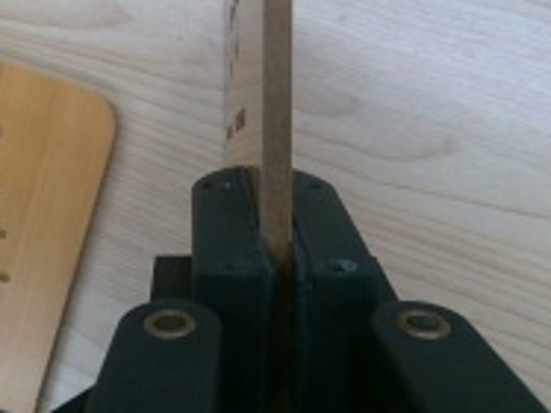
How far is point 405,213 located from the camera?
8.58 inches

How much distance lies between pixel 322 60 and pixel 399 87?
0.026 m

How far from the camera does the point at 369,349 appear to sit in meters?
0.075

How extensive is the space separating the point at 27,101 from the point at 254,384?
16.4 centimetres

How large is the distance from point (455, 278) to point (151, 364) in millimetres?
170

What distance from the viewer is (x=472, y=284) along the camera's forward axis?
0.721 ft

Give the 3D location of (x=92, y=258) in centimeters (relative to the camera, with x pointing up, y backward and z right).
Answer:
(-1.8, -22.5, -6.6)

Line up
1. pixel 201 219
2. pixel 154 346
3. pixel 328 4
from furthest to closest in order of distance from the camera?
pixel 328 4, pixel 201 219, pixel 154 346

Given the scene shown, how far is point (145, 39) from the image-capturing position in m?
0.214

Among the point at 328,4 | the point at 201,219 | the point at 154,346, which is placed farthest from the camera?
the point at 328,4

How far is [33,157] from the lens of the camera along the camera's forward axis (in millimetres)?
213

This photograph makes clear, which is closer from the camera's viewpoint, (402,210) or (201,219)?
(201,219)

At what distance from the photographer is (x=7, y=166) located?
0.214m

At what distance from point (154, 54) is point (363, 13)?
7.1 centimetres

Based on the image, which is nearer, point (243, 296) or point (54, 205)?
point (243, 296)

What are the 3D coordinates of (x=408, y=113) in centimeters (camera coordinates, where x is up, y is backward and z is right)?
(3.0, -21.4, 4.2)

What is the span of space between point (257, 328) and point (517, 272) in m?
0.160

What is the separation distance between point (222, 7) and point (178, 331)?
0.529ft

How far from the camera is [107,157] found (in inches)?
8.38

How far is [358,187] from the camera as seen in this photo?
218mm

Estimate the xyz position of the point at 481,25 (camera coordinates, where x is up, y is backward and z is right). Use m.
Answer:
(0.058, -0.210, 0.065)

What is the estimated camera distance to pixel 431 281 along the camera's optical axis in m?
0.220

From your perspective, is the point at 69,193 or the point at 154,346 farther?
the point at 69,193
